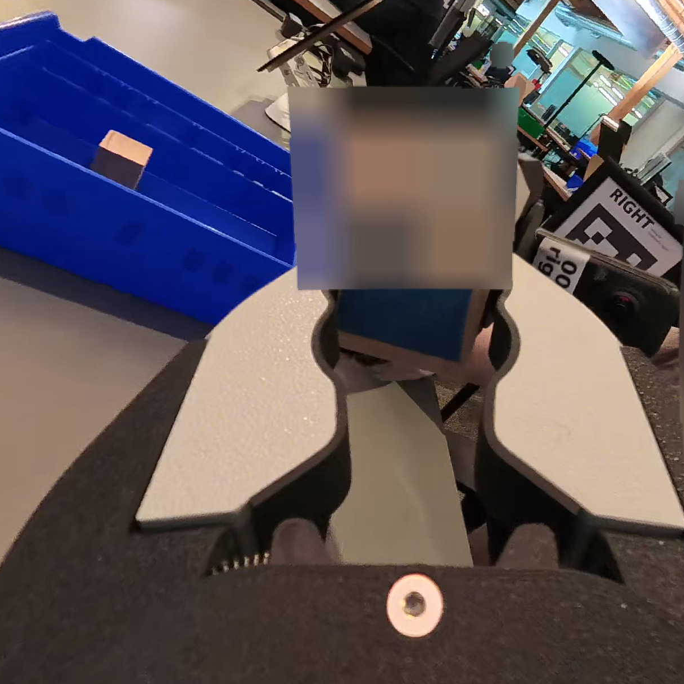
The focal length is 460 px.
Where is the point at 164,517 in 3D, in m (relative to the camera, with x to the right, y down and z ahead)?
(-0.022, 0.022, 0.070)

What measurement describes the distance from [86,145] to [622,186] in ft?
2.62

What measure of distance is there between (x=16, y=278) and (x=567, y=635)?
0.42m

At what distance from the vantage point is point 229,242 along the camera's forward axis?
1.180 feet

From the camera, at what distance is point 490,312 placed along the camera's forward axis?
0.12 metres

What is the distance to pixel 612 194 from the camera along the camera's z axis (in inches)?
28.91

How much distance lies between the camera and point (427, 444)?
1.597 ft

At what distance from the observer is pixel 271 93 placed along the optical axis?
997 mm

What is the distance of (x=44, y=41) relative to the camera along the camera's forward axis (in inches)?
17.16

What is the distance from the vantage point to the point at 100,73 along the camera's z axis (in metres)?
0.46

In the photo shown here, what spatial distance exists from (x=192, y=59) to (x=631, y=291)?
0.95m

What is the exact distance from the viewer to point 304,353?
93 mm

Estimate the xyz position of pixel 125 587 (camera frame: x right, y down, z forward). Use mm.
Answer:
(-24, 28, 63)

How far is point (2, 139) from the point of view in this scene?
1.011ft

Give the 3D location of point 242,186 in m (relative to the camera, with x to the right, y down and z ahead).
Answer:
(-0.108, -0.187, 0.537)
